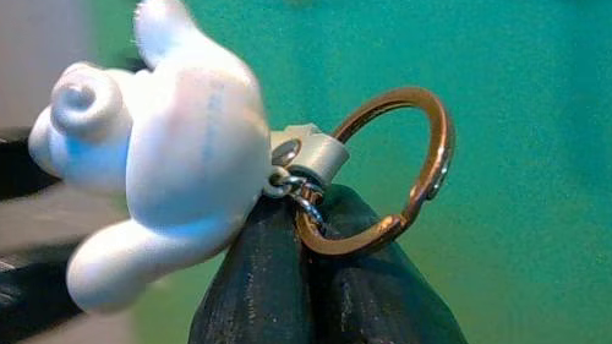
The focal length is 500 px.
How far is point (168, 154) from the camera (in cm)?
7.7
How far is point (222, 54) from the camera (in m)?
0.09
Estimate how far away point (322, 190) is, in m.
0.09
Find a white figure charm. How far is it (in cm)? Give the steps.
Location: (171, 136)
Edges: (62, 75), (220, 249)
Size in pixels = sqrt((220 - 62)**2 + (249 - 75)**2) = 235 px
Actual size ~ 3.8 cm
Distance from the camera = focal length * actual size / size in pixels = 500 * 3.8 / 235 = 8.1 cm
